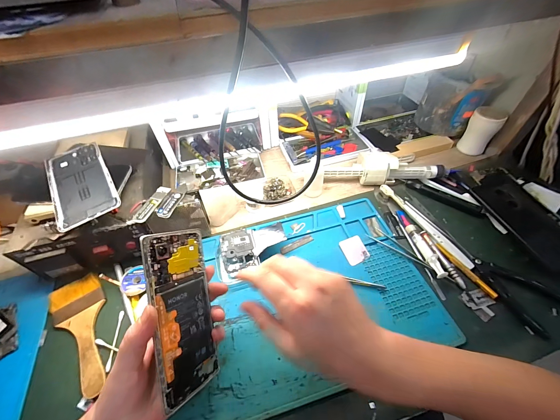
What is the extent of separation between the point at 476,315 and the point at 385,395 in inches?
8.18

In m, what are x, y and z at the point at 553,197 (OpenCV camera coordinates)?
(0.475, -0.022, 0.433)

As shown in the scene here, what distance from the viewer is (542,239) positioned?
1.323ft

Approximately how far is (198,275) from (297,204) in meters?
0.23

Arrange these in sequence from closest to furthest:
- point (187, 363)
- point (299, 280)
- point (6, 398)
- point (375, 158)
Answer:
1. point (299, 280)
2. point (187, 363)
3. point (6, 398)
4. point (375, 158)

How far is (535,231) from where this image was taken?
16.31 inches

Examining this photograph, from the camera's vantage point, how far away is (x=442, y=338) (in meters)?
0.30

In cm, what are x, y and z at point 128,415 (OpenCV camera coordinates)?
(-13.3, 18.0, 21.8)

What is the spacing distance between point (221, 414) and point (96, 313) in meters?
0.22

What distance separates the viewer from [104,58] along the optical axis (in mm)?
219

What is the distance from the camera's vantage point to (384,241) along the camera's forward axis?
0.40 metres

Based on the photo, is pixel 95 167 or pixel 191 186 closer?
pixel 95 167

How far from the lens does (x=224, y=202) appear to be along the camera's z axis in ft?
1.52

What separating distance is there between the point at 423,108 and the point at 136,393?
0.67 meters

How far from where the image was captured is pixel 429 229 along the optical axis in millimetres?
399

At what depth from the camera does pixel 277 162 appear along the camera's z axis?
539 mm

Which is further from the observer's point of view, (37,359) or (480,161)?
(480,161)

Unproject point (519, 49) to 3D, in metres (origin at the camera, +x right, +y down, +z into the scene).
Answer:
(0.446, -0.298, 0.464)

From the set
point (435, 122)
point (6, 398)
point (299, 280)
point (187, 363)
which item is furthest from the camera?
point (435, 122)

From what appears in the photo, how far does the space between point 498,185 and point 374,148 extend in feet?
0.74

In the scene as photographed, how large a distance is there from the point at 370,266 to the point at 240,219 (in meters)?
0.23

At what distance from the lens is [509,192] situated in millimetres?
433

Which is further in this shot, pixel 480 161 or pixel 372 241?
pixel 480 161
